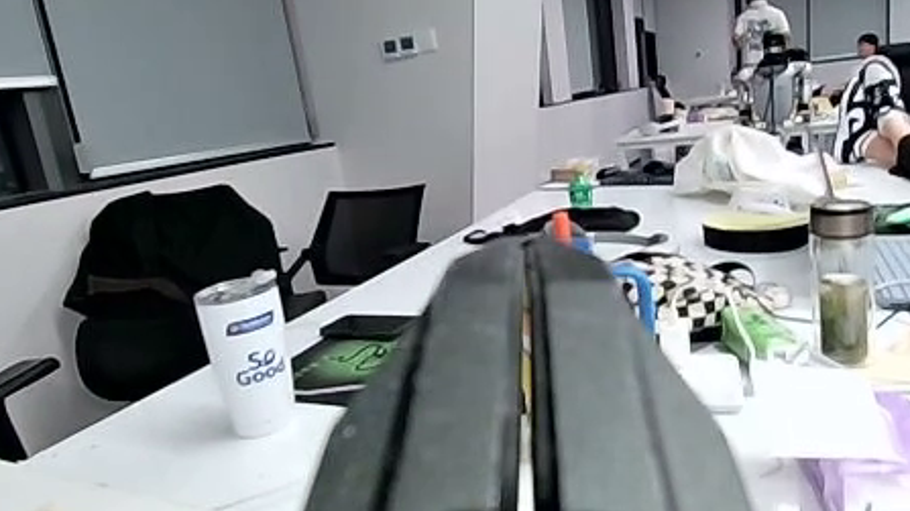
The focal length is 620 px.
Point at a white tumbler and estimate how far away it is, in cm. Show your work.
Pixel: (243, 326)
Edge pixels: (234, 282), (264, 433)
Span in pixels = sqrt((264 - 234)**2 + (433 - 282)**2) = 154 px
Physical span ~ 17.9 cm
Depth = focal length * physical span / span in pixels = 620 * 17.9 / 154 = 72.1 cm
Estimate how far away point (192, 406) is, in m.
0.809
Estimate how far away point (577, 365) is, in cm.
6.7
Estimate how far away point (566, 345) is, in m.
0.070
